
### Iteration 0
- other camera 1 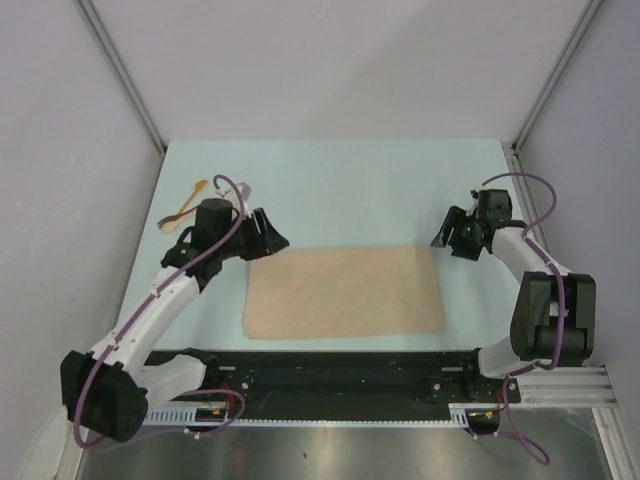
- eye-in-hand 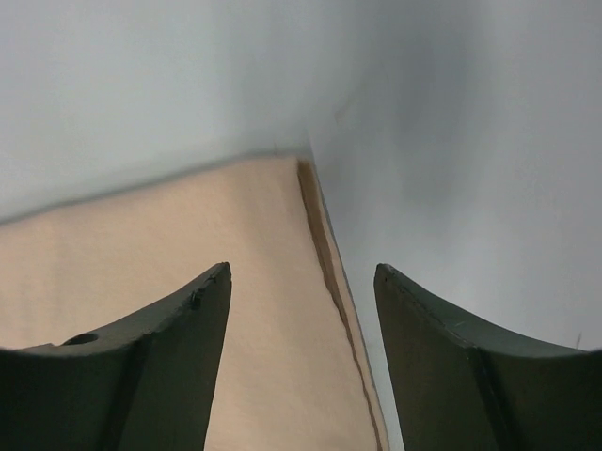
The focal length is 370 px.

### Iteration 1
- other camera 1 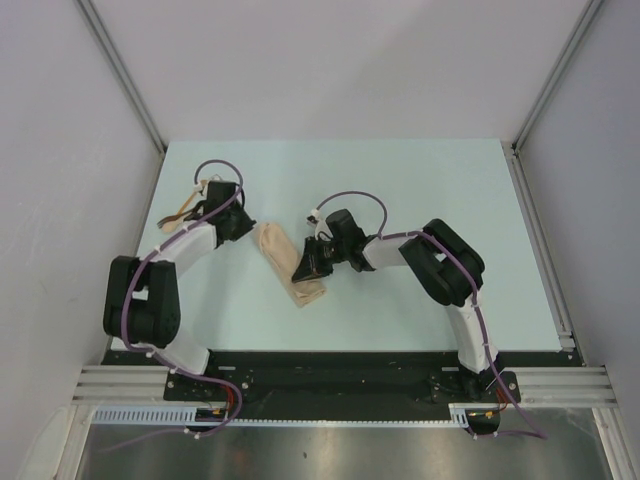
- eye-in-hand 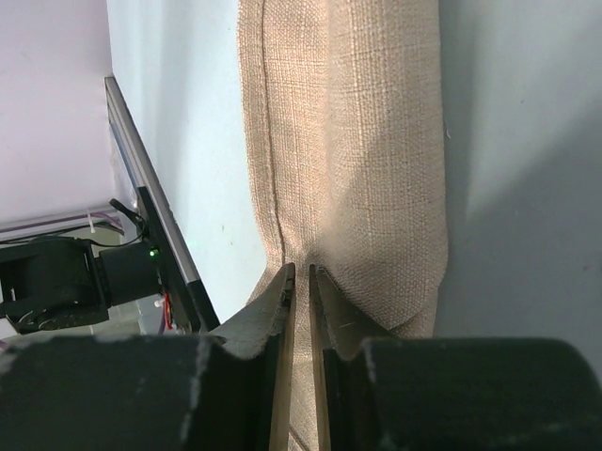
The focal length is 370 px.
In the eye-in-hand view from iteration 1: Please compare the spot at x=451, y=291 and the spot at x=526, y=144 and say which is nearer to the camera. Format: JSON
{"result": "spot at x=526, y=144"}
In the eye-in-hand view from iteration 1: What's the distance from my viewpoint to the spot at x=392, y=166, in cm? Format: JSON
{"result_cm": 9.4}
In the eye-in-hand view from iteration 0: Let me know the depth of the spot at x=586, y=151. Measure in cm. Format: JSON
{"result_cm": 14.5}
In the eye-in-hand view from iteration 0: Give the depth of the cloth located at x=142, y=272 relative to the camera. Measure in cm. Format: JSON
{"result_cm": 28.2}
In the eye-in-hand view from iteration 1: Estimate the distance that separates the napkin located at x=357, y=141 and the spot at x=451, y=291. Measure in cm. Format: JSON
{"result_cm": 5.3}
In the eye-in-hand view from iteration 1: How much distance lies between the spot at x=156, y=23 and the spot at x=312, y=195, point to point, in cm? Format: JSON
{"result_cm": 24.1}
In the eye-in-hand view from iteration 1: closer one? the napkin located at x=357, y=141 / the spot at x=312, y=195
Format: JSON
{"result": "napkin located at x=357, y=141"}
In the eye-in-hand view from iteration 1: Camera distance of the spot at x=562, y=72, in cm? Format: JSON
{"result_cm": 7.3}
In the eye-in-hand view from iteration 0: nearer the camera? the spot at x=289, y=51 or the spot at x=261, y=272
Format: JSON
{"result": "spot at x=289, y=51"}
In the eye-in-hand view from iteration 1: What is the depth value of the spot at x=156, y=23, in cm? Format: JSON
{"result_cm": 28.4}
